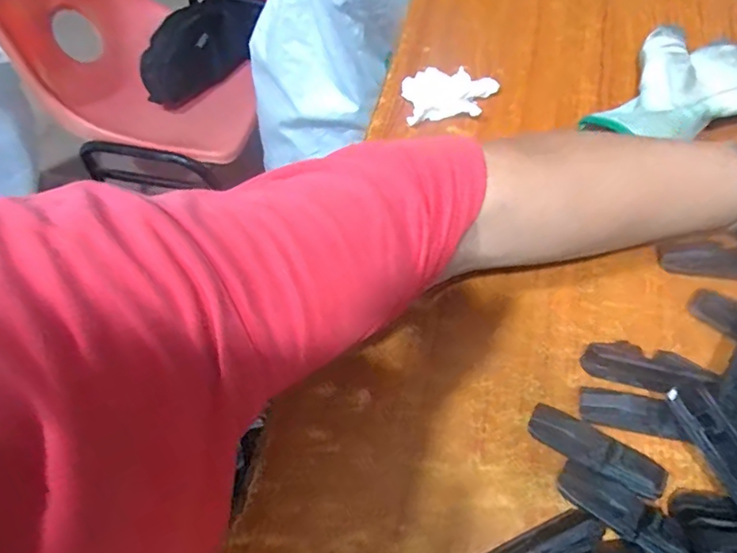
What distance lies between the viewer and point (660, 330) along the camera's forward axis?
0.322 meters

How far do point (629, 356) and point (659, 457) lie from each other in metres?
0.057

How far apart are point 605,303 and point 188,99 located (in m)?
0.847

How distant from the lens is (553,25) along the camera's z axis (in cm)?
46.3

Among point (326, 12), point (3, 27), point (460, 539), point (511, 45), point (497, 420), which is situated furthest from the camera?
point (3, 27)

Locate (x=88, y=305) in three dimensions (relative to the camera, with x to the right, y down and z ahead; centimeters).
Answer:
(-8.0, 0.8, 14.4)

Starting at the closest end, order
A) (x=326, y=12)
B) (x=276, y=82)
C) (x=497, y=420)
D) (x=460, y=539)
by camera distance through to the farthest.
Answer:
1. (x=460, y=539)
2. (x=497, y=420)
3. (x=326, y=12)
4. (x=276, y=82)

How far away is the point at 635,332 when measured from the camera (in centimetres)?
32.3

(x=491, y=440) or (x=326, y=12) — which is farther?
(x=326, y=12)

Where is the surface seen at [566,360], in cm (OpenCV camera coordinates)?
(12.3, 5.3, 31.4)

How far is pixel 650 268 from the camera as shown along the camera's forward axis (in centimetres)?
34.4

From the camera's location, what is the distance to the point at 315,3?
607 mm

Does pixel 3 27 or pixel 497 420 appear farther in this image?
pixel 3 27

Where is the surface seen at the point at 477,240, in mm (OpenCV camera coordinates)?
(59, -19, 273)

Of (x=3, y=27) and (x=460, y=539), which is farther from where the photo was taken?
(x=3, y=27)

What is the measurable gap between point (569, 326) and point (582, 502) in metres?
0.107

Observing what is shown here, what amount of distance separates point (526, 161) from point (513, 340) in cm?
11.7

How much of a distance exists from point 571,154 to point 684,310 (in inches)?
5.50

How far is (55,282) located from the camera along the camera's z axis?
0.139 m

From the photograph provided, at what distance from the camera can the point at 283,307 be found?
185 mm

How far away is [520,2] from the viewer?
0.487m

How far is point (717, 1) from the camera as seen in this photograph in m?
0.469

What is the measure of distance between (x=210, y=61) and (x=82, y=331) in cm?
87.8
